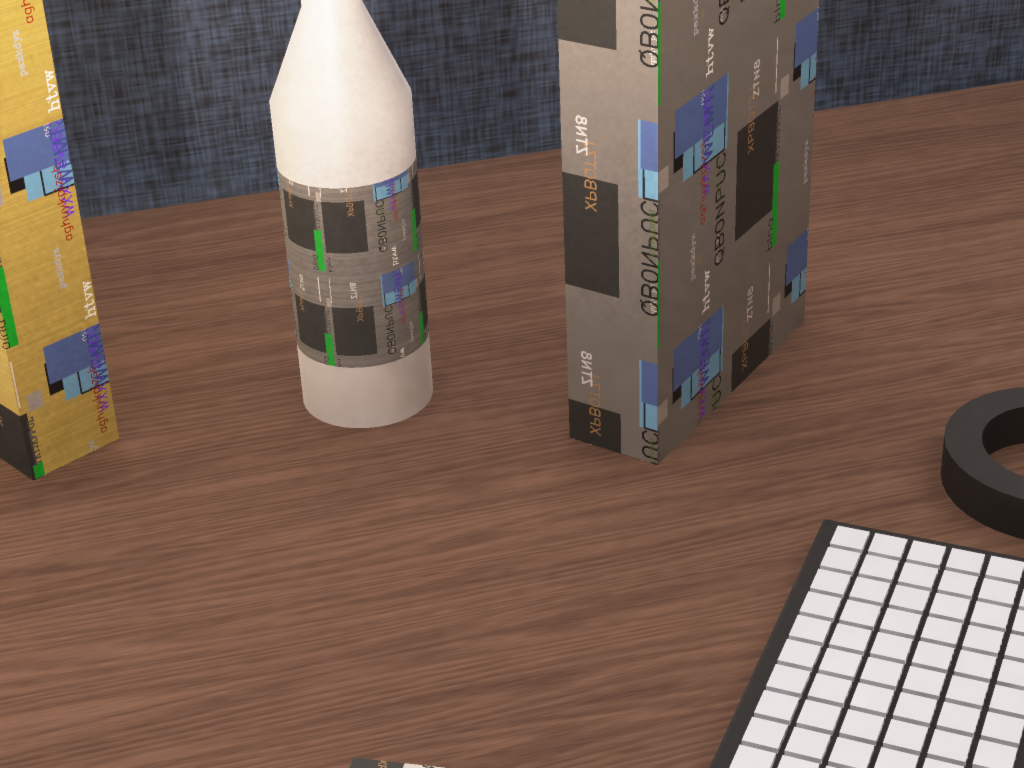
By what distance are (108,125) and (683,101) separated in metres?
0.552

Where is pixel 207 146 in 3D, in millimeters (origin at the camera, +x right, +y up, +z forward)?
(-222, 173, 1368)

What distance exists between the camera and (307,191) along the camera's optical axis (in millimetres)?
997

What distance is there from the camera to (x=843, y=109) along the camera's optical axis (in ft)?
4.690

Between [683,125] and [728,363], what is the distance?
0.177 meters

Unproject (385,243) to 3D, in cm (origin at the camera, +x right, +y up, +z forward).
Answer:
(-6.8, 7.6, 101.4)

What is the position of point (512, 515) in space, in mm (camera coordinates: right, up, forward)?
(0, -69, 988)

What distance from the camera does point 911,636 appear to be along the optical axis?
0.865m

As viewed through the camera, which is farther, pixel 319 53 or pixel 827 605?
pixel 319 53

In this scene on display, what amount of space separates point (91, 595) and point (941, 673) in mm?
417

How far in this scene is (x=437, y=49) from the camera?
54.23 inches

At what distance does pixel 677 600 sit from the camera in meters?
0.921

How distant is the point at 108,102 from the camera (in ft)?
4.371

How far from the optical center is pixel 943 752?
79.7 cm

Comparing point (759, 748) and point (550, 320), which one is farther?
point (550, 320)

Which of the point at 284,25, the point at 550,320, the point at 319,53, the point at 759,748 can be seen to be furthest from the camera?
the point at 284,25

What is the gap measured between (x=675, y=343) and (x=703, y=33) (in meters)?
0.167

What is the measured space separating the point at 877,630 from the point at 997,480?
0.430ft

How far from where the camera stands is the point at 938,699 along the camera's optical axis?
83.0cm

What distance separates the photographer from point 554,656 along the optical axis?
888 millimetres

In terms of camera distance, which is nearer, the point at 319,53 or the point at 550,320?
the point at 319,53

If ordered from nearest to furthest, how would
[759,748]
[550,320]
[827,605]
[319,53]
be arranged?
[759,748] < [827,605] < [319,53] < [550,320]

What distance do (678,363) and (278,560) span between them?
9.36 inches
